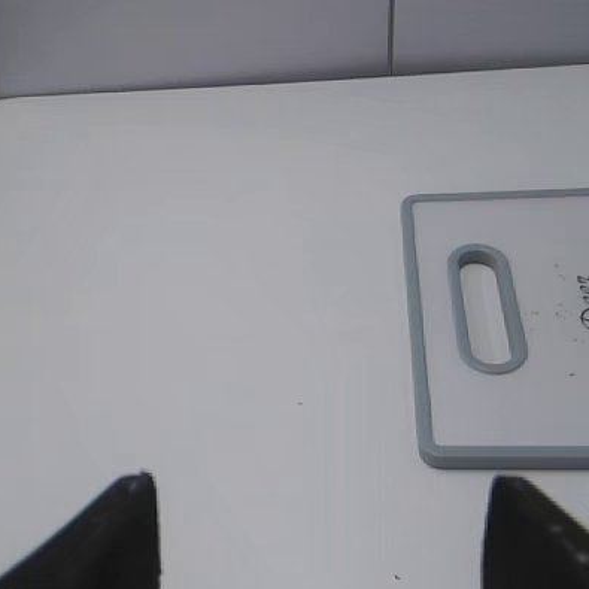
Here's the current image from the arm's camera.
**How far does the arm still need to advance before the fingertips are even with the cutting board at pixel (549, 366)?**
Estimated 294 mm.

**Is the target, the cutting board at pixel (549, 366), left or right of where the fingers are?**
Pretty sure it's right.

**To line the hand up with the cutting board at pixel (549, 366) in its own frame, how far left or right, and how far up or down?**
It's 138 mm to the right and 94 mm down in the gripper's frame.

